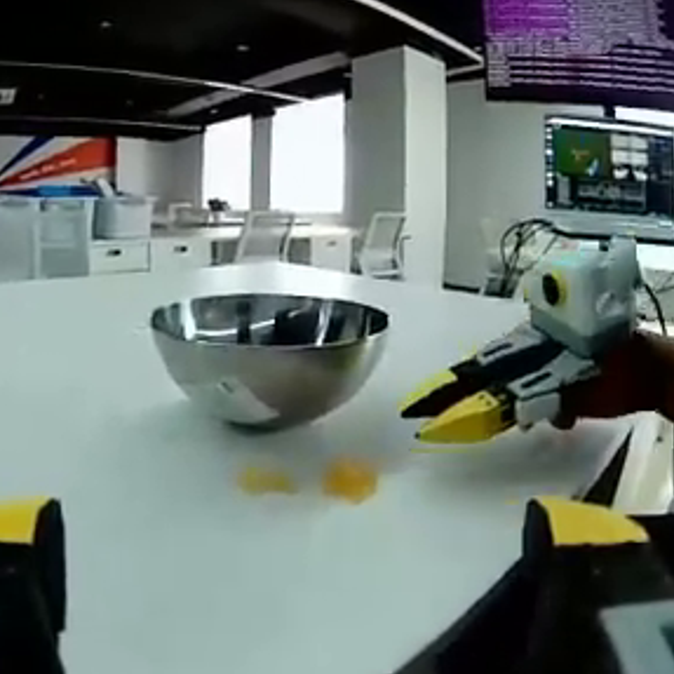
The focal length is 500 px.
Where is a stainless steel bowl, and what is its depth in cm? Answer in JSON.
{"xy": [268, 353], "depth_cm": 31.9}
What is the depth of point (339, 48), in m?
4.887
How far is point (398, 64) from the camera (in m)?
4.563
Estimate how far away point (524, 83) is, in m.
0.987
